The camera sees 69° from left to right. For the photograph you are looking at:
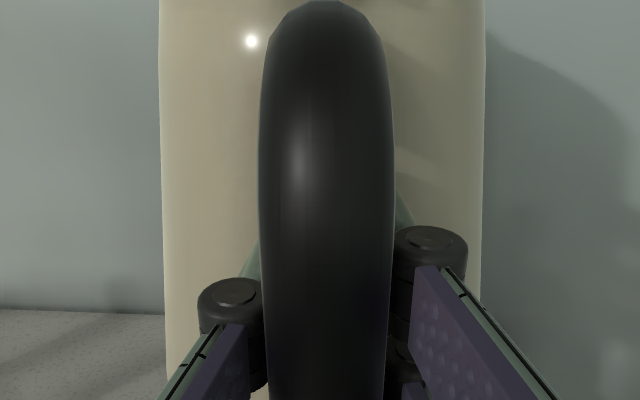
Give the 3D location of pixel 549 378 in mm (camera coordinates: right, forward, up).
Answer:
(181, 368, -141)

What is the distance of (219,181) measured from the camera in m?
0.147

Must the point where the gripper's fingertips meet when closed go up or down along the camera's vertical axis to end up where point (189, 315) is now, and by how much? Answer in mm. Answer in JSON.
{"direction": "down", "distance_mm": 28}

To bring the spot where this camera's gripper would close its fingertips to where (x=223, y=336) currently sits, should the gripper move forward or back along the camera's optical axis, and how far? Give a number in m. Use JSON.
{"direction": "back", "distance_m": 0.046}

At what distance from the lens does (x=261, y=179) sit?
0.247 feet

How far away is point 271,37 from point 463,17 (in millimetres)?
79

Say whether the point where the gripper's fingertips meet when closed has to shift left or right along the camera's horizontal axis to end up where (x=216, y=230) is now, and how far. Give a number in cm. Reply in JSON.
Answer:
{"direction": "left", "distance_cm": 3.6}

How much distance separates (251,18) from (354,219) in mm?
82

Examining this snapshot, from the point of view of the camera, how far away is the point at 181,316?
0.592ft

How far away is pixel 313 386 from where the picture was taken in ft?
0.261

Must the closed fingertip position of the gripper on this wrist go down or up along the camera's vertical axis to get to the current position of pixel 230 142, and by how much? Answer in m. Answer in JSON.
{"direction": "up", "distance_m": 0.033}

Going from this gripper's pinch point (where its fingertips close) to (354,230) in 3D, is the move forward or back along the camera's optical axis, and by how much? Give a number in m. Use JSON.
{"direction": "back", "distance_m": 0.059}

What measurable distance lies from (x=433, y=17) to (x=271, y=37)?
0.065 metres

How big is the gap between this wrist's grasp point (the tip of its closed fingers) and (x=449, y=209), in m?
0.051

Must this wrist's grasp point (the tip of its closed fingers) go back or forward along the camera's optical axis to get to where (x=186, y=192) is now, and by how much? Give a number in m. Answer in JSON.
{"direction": "forward", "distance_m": 0.029}

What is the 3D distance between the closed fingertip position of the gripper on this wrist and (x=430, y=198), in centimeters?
4.3

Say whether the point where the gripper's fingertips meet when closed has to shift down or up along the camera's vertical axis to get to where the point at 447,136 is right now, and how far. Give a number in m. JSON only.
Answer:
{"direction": "up", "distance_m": 0.036}

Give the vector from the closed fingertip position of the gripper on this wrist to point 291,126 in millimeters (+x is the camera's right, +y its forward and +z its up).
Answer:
(-6, -58, 27)

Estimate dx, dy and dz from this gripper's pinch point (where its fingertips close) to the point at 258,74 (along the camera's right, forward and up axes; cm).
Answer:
(-2.0, 0.2, 5.1)

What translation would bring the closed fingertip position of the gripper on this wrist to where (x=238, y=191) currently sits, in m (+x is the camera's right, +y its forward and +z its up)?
(-0.027, 0.015, 0.018)
